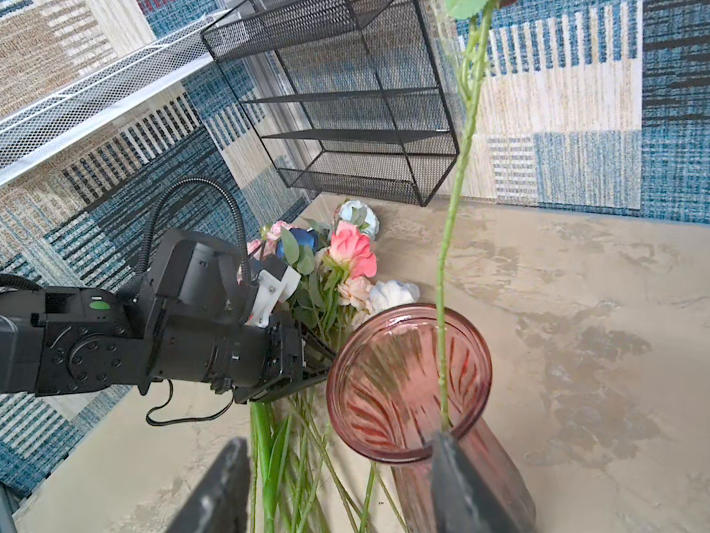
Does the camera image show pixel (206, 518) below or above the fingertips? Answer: Below
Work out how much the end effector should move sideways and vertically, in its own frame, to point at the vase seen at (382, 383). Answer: Right 3.0 centimeters, down 12.5 centimeters
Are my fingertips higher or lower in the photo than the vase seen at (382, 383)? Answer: Lower
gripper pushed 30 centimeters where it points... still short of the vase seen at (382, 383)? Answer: No
